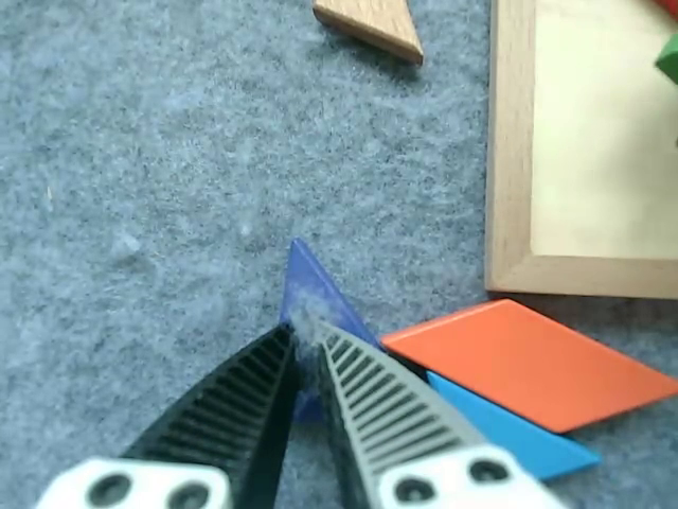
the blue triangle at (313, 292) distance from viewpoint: 0.125m.
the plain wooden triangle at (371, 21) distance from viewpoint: 0.126m.
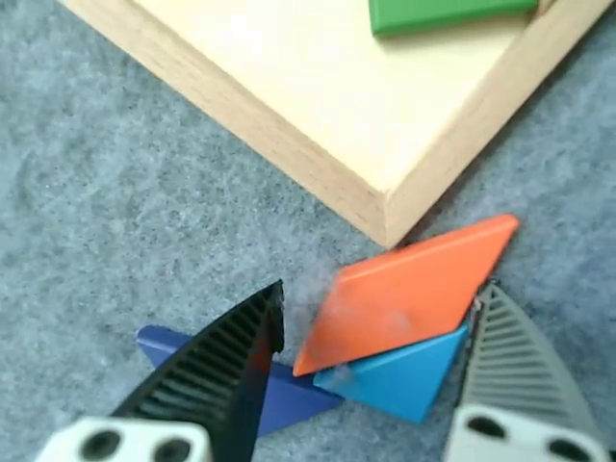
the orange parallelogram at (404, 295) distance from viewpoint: 0.117m.
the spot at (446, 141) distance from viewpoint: 0.107m.
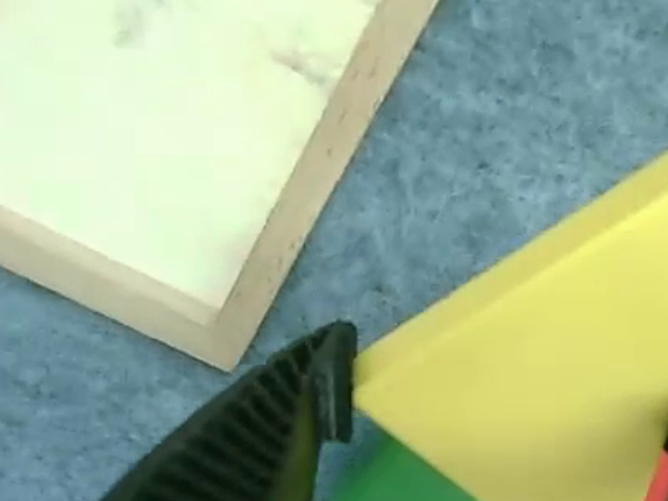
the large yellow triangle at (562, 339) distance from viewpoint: 0.100m.
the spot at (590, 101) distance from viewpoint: 0.149m.
